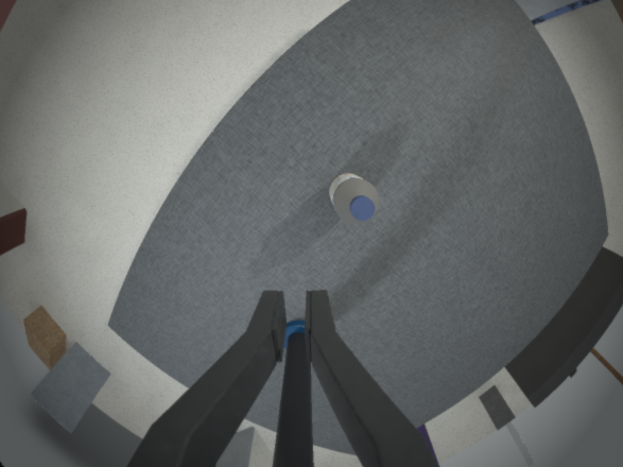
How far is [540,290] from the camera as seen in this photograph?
0.518 meters

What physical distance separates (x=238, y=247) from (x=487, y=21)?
752 millimetres

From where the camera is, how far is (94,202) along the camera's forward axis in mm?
1068

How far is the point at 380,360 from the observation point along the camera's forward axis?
1.871 ft

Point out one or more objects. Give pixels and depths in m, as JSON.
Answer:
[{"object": "bottle", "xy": [349, 193], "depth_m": 0.314}]

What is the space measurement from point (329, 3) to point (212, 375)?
51.33 inches

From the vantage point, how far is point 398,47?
0.342m

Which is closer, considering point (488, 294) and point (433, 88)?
point (433, 88)

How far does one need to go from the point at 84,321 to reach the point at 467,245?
259.3 centimetres

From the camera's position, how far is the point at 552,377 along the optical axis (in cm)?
52.6

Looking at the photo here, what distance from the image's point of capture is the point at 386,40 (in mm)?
339

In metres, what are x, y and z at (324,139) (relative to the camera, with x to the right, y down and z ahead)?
(0.021, -0.162, 0.403)

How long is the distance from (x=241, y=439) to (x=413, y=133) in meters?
2.556

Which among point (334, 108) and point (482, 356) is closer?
point (334, 108)

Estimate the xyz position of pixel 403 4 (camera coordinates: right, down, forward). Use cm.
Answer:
(17.6, -44.7, 30.7)

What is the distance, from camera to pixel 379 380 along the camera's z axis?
60.0 cm

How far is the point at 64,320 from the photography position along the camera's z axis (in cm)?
141.9

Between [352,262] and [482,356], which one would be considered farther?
[482,356]
